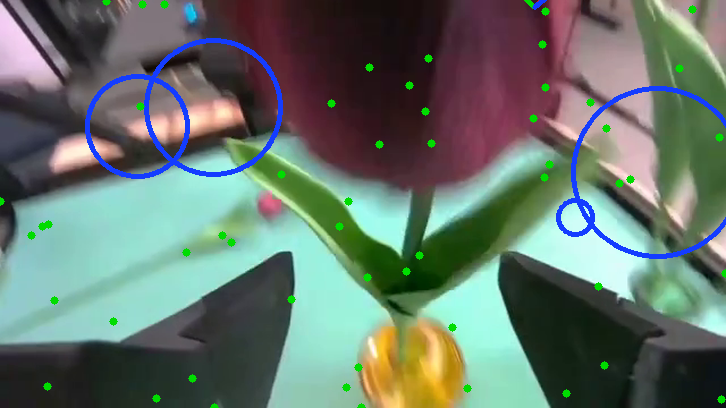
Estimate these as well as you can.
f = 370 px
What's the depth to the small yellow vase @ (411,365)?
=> It's about 23.5 cm away.
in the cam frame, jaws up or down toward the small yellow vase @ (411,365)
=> The gripper should go down.
